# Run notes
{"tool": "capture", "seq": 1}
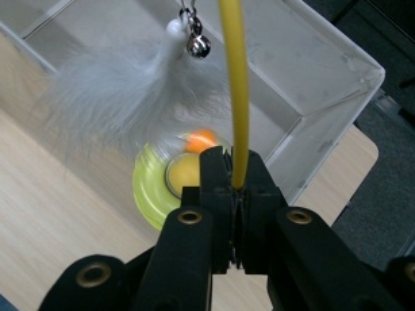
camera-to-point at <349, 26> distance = 137cm.
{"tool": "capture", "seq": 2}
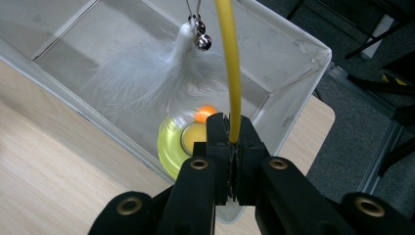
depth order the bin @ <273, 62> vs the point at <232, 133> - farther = The bin @ <273, 62>.
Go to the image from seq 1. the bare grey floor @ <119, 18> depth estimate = 52cm.
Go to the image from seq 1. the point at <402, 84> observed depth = 136cm.
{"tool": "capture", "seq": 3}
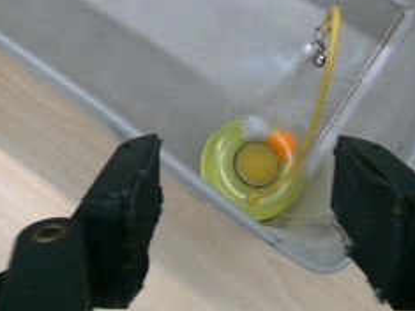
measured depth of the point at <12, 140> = 38cm.
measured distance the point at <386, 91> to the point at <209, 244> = 20cm.
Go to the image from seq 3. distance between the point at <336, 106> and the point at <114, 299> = 33cm.
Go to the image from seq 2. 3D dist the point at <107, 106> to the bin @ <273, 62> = 34cm.
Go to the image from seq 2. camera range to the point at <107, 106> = 44cm.
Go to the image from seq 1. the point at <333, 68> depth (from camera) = 41cm.
